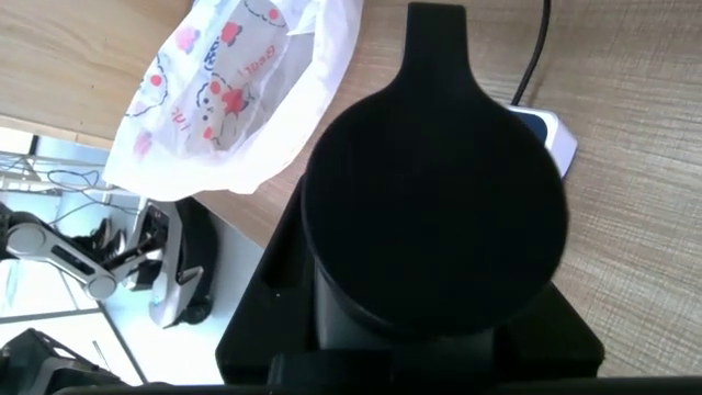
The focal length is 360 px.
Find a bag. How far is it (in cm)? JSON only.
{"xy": [245, 75], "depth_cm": 49.7}
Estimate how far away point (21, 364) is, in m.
0.60
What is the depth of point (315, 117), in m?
0.39
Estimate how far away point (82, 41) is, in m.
0.57
